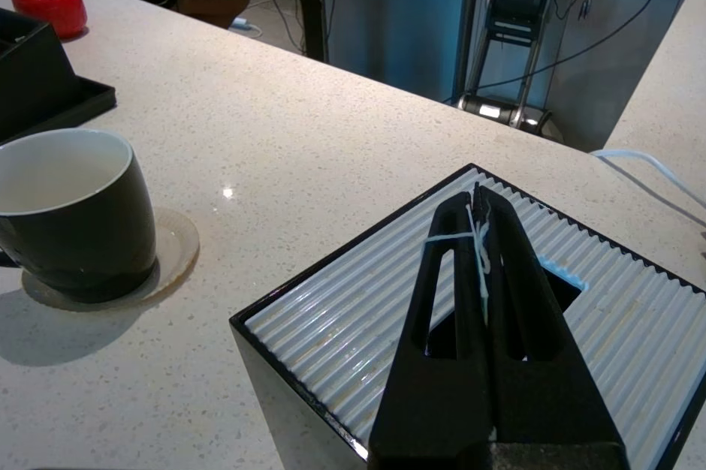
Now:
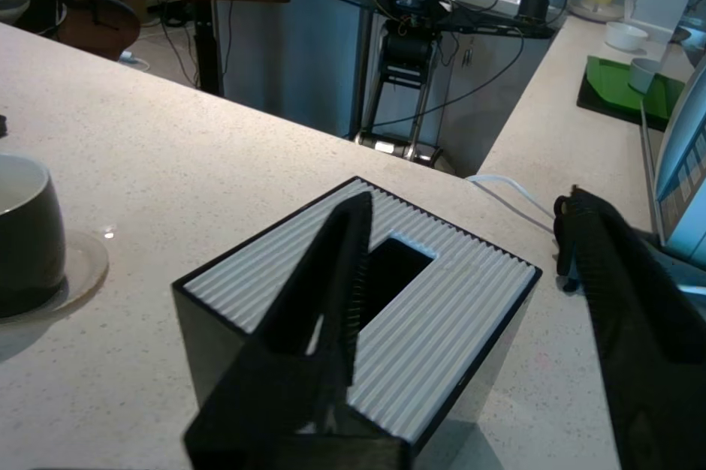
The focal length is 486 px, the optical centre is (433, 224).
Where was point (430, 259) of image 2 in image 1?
[577, 291]
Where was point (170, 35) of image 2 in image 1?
[279, 0]
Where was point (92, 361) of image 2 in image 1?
[177, 358]
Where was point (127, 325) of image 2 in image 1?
[214, 318]
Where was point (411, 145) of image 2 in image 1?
[518, 108]
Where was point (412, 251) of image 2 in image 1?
[549, 275]
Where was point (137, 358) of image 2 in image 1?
[221, 358]
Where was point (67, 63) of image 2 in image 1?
[175, 30]
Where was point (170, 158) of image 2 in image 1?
[267, 128]
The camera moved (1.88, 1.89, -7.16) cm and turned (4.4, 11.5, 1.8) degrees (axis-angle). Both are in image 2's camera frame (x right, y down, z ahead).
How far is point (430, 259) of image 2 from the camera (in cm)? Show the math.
In image 1: (577, 291)
Lens distortion: small
Corrected for the turn = (577, 291) rotated by (-4.4, -11.5, -1.8) degrees = (479, 323)
Shift in y = 323 − 259 = 64 px
Pixels from centre = 323 − 224 = 99 px
Depth = (focal length × move down − pixels from centre × move ahead) ÷ shift = (486 × 1.89 − 99 × (-7.16)) ÷ 64 = (918.54 − (-708.84)) ÷ 64 = 1627.38 ÷ 64 = 25.4 cm
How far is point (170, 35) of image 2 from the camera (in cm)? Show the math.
In image 1: (279, 0)
Lens distortion: small
Corrected for the turn = (279, 0) rotated by (-4.4, -11.5, -1.8) degrees = (163, 33)
Shift in x = 163 − 170 = -7 px, too small to triangulate
Depth ≈ 176.2 cm
